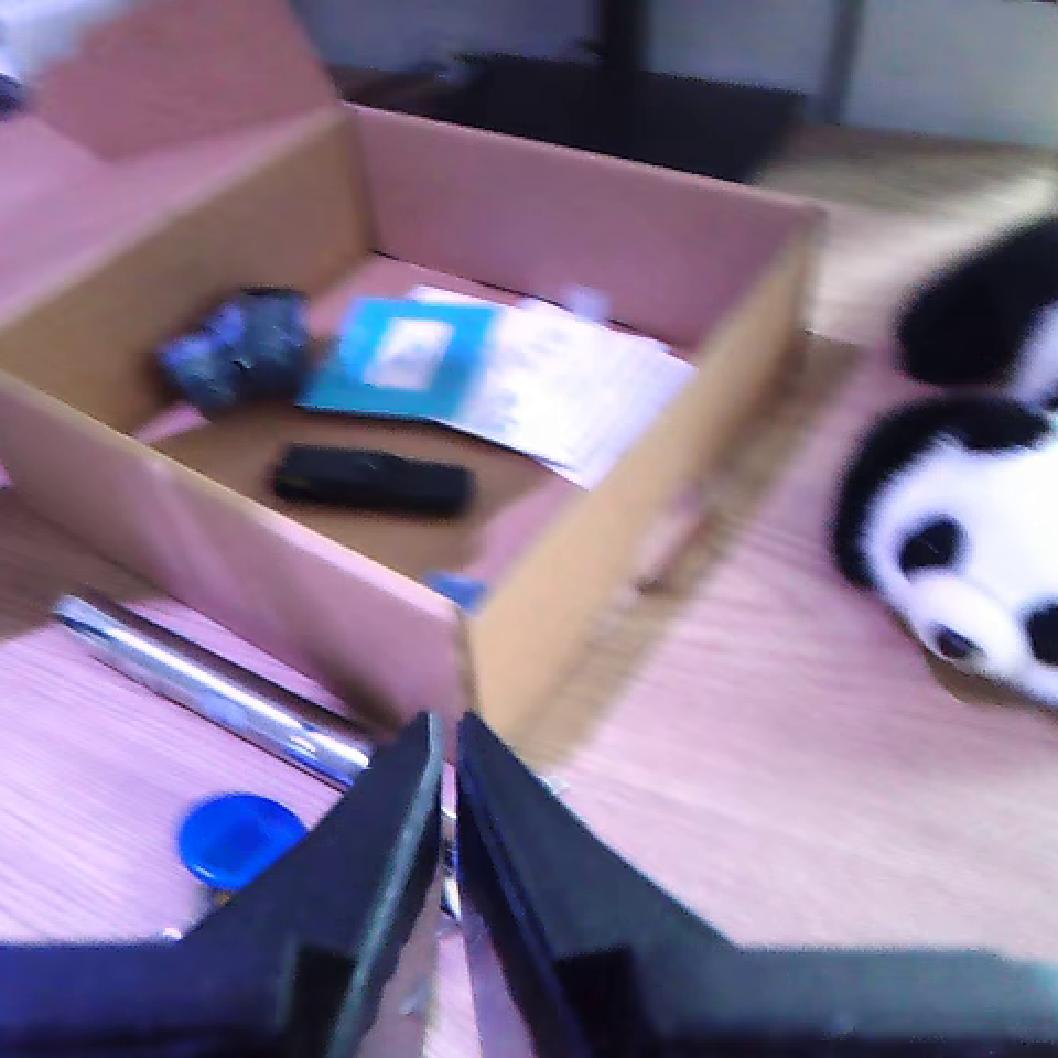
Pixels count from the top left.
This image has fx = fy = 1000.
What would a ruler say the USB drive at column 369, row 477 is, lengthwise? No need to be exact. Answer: 7cm
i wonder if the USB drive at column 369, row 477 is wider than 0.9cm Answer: Yes
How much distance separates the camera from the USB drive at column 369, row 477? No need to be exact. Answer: 34cm
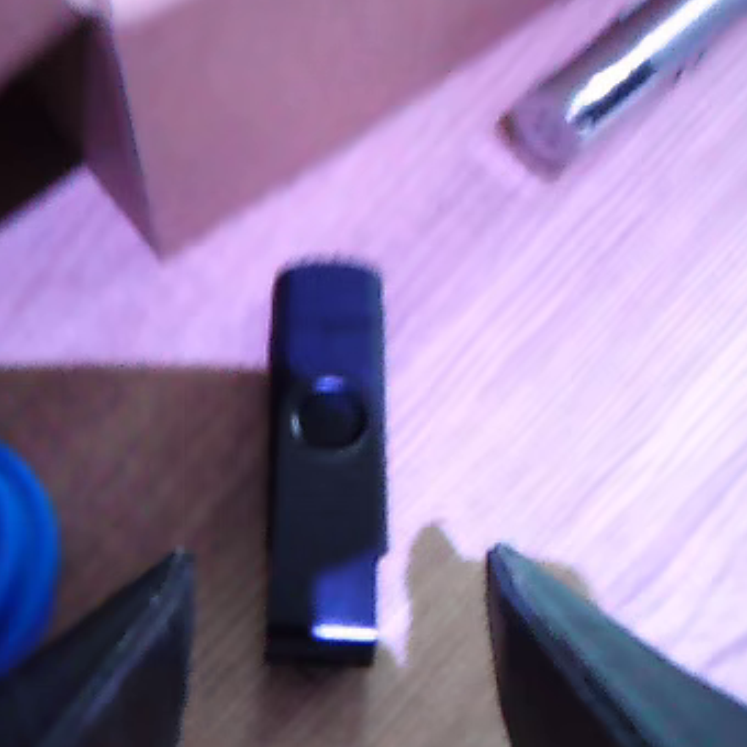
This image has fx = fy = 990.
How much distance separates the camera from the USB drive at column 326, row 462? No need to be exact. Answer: 16cm
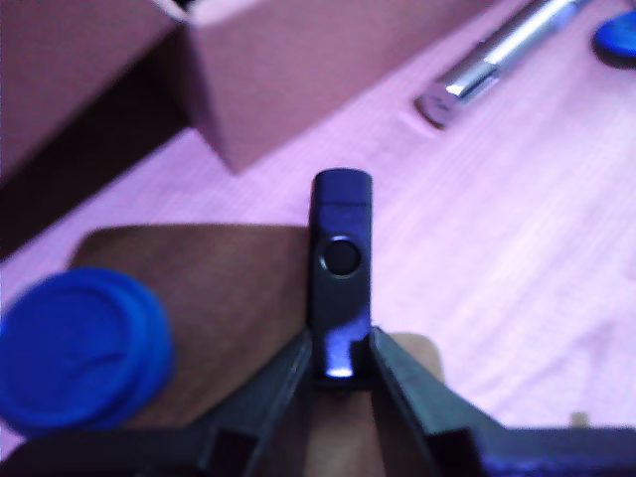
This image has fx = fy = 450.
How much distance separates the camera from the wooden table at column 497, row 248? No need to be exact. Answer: 15cm
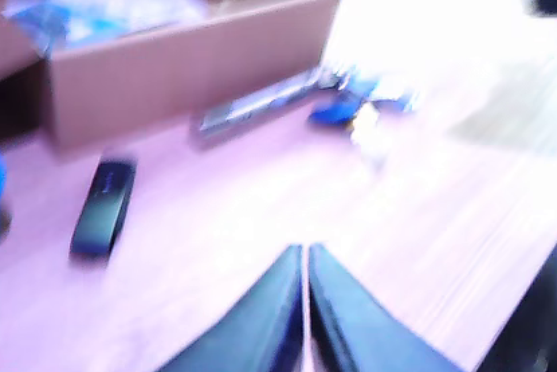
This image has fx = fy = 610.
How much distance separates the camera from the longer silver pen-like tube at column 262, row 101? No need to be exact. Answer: 37cm
